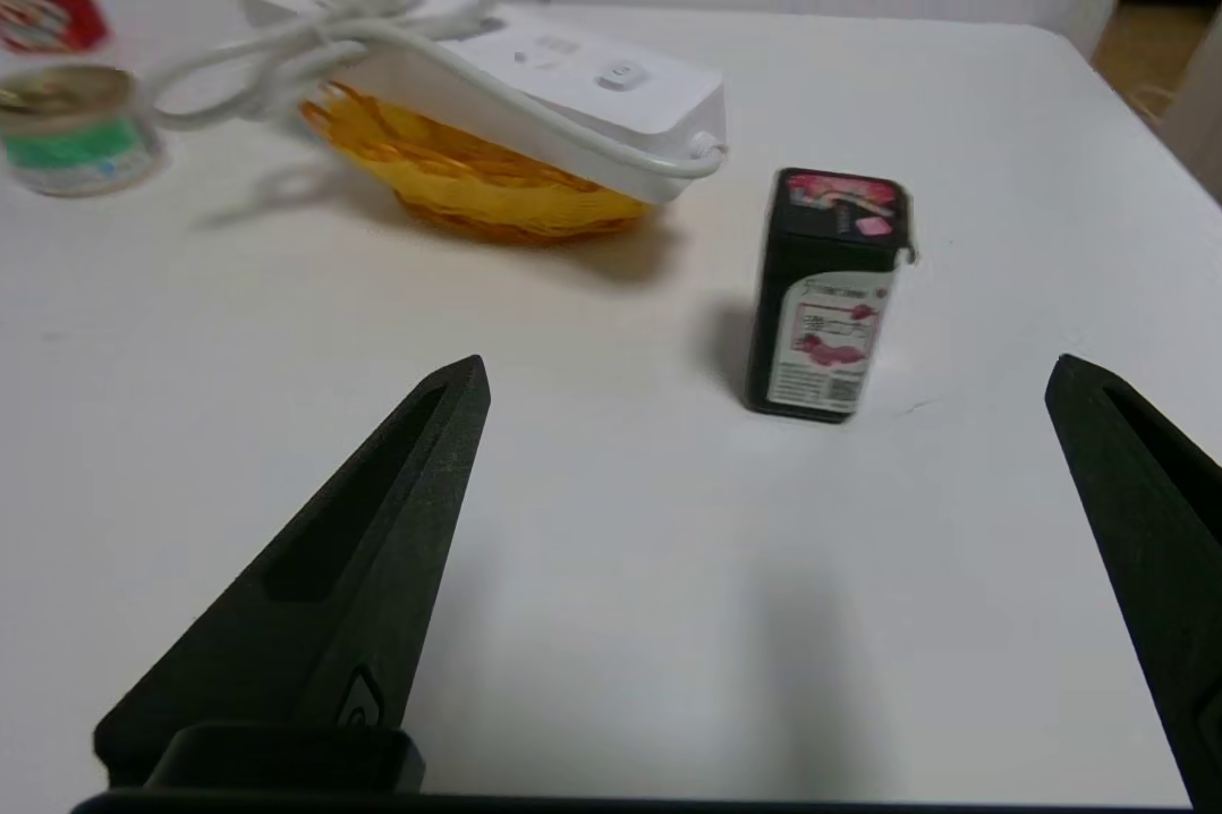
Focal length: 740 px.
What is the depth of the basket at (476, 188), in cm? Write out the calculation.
Physical size ≈ 13.5 cm
Edges: (309, 123), (595, 235)
Size in pixels = √((595 − 309)² + (235 − 123)²) = 307 px
Distance from the camera = focal length × physical size / size in pixels = 740 × 13.5 / 307 = 32.5 cm
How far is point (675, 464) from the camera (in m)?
0.268
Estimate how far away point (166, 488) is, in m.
0.250
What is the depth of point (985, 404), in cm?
29.8
